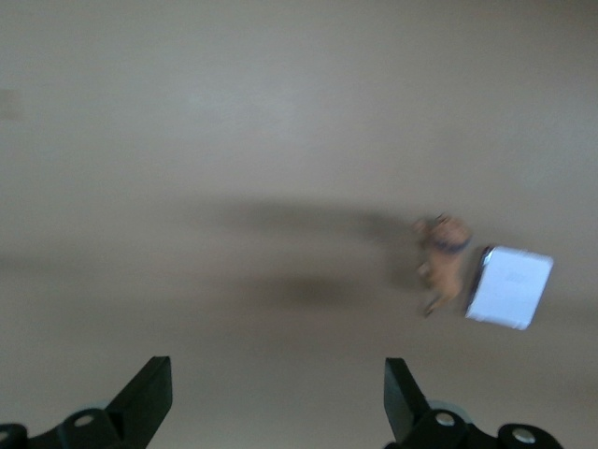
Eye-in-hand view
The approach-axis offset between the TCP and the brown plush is 19 cm.
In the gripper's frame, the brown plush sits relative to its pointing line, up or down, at 4 cm up.
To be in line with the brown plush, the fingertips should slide 15 cm to the right.
